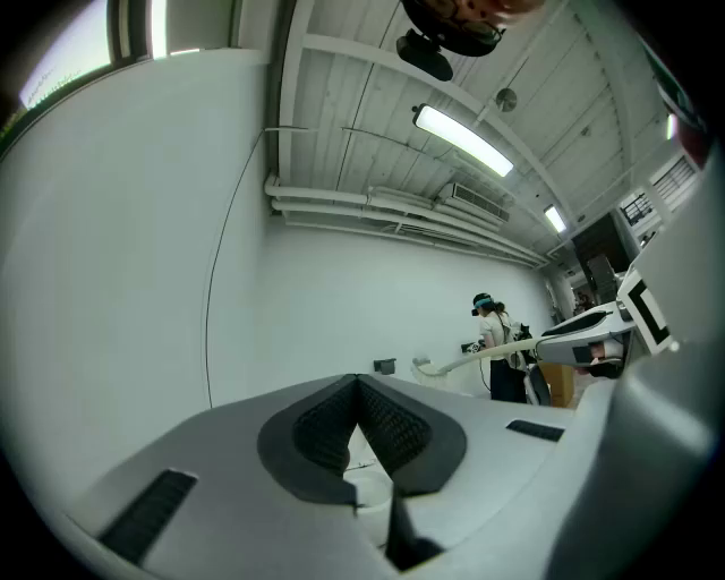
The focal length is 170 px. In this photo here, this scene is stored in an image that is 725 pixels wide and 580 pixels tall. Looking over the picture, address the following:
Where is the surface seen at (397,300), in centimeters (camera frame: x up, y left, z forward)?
(-11.1, -36.8, 172.5)

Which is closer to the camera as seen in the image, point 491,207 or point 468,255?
point 491,207

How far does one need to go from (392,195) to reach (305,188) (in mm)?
932

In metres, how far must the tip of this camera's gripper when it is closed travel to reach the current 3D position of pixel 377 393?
0.025

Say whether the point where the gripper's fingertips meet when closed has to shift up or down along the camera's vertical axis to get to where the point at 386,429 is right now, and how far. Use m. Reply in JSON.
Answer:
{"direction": "down", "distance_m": 0.021}

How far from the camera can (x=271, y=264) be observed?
4.820 feet

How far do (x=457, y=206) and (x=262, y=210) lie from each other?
82.91 inches

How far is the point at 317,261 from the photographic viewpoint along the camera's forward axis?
1630mm

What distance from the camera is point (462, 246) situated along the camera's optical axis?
7.908 feet

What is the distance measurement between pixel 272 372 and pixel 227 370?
49.0 centimetres

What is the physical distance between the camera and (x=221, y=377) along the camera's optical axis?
2.077 ft

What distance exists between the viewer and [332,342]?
1.378 m

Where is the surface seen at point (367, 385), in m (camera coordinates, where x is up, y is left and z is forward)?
(-0.058, -0.004, 0.094)

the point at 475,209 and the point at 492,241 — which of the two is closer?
the point at 475,209

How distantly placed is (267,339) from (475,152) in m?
2.345

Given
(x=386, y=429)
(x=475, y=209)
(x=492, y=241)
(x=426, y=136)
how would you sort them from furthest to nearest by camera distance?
(x=492, y=241) → (x=475, y=209) → (x=426, y=136) → (x=386, y=429)

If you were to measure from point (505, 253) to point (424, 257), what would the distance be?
2322 mm

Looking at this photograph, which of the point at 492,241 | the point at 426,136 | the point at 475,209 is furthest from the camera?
the point at 492,241

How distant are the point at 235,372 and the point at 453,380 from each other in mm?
1936

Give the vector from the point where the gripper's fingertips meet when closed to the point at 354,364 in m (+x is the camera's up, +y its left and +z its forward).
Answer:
(-0.569, 0.068, 1.249)

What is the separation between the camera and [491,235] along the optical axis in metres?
2.112

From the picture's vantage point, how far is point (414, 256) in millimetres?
2054

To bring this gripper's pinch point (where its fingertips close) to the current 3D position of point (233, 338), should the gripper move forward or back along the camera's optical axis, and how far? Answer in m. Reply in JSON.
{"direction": "forward", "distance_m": 0.733}

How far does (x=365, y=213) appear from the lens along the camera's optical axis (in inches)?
63.98

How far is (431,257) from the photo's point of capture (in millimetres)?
2149

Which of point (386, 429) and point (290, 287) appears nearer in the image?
point (386, 429)

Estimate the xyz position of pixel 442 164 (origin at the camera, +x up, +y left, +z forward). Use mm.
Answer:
(1331, -861, 1473)
